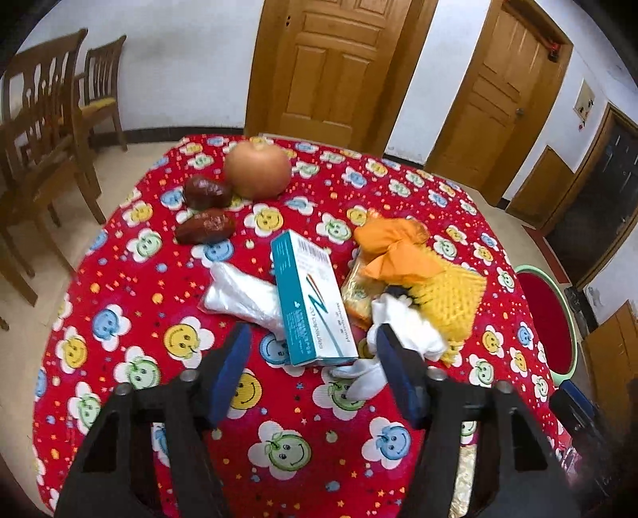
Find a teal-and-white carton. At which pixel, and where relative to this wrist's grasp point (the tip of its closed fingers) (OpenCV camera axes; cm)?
(311, 295), offset (-0.3, -1.6, 1.7)

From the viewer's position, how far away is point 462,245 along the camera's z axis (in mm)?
291

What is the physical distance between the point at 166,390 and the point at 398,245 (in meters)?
0.159

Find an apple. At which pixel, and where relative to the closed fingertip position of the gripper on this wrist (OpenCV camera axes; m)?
[257, 169], offset (-0.059, -0.130, 0.102)

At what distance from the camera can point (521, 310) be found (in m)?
0.238

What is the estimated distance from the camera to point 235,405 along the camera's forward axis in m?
0.131

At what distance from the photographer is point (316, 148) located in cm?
36.5

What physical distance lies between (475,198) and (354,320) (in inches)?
90.90

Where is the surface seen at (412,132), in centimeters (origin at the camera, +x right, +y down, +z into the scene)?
(67.1, -91.5, 144.4)

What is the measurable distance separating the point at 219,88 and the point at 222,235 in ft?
5.027

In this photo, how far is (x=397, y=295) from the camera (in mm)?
173

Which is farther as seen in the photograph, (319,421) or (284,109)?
(284,109)

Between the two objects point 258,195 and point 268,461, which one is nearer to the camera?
point 268,461

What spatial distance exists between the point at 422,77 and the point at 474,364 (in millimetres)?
1661

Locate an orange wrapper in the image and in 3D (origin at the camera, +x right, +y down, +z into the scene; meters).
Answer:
(395, 247), at (0.055, -0.011, 0.165)

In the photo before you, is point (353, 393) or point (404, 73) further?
point (404, 73)

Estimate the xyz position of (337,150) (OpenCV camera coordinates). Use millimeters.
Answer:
(34, -187, 373)

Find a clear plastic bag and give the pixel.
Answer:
(239, 295)

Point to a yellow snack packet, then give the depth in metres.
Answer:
[357, 291], 0.184 metres

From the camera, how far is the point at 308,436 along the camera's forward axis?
12.8cm

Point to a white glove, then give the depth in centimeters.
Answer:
[411,327], 15.3 centimeters

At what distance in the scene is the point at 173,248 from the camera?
0.198 meters

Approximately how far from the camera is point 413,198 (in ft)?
1.114
